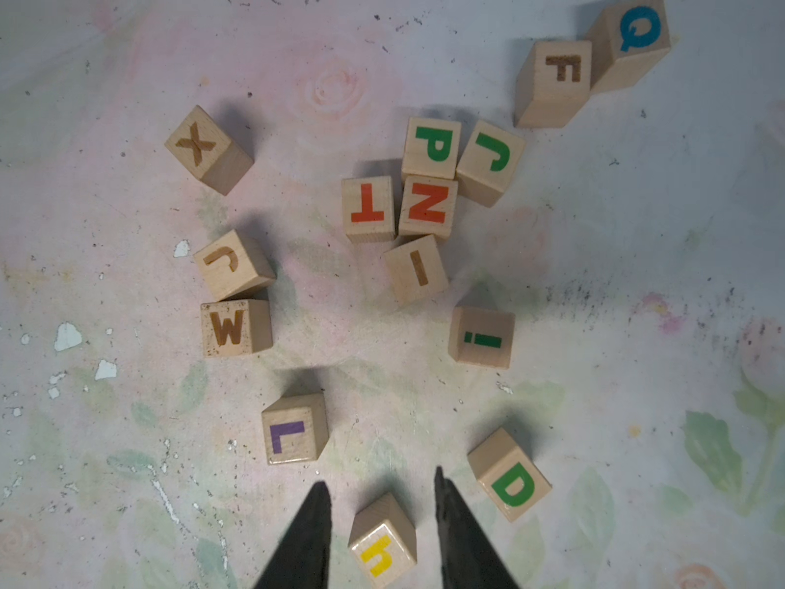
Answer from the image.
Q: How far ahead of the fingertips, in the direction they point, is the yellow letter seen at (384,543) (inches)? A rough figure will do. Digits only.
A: 2
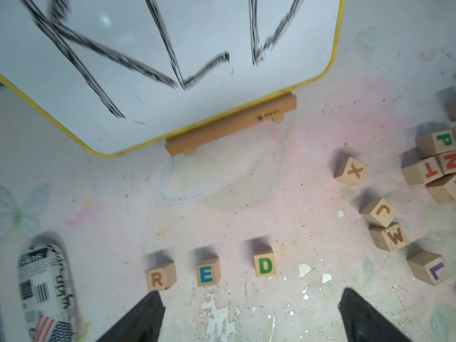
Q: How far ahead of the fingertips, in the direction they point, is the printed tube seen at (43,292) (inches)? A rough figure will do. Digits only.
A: 5
